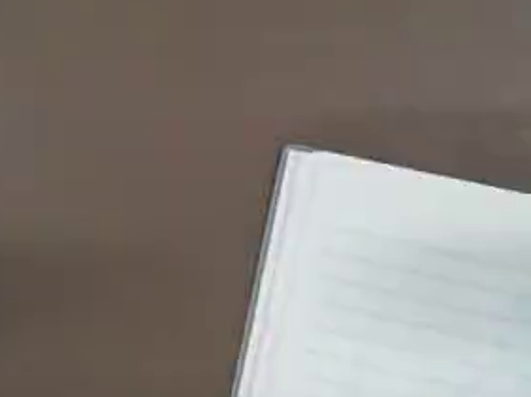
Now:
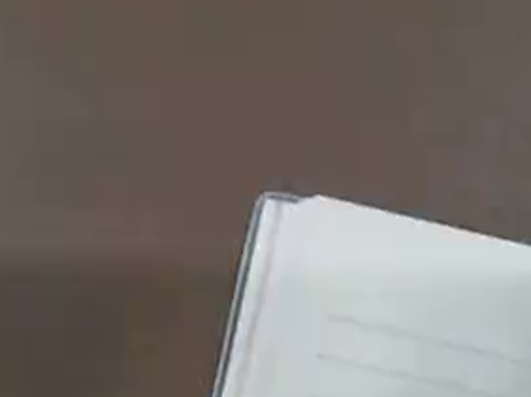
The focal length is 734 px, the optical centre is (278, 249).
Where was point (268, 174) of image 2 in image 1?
[291, 134]
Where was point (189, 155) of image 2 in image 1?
[241, 122]
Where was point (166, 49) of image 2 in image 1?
[225, 55]
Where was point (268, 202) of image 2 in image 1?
[291, 152]
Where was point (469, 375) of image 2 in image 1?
[415, 257]
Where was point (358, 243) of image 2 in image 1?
[347, 177]
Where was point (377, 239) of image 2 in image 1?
[359, 175]
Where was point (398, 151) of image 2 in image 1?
[372, 120]
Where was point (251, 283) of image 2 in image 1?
[281, 203]
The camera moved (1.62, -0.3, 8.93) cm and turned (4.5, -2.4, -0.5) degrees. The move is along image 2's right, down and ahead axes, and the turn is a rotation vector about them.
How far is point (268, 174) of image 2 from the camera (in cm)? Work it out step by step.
Match in image 1: (291, 134)
Lens distortion: small
Without the rotation = (291, 134) rotated by (-4.5, 2.4, 0.5) degrees = (322, 193)
Shift in x = 322 - 268 = 54 px
Pixels from centre = 322 - 278 = 44 px
Depth = (focal length * move right - pixels from centre * move ahead) / shift = (734 * 1.62 - 44 * 8.93) / 54 = (1189.08 - 392.92) / 54 = 796.16 / 54 = 14.7 cm
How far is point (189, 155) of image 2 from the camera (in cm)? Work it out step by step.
Match in image 1: (241, 122)
Lens distortion: small
Without the rotation = (241, 122) rotated by (-4.5, 2.4, 0.5) degrees = (273, 181)
Shift in x = 273 - 189 = 84 px
Pixels from centre = 273 - 278 = -5 px
Depth = (focal length * move right - pixels from centre * move ahead) / shift = (734 * 1.62 - (-5) * 8.93) / 84 = (1189.08 - (-44.65)) / 84 = 1233.73 / 84 = 14.7 cm
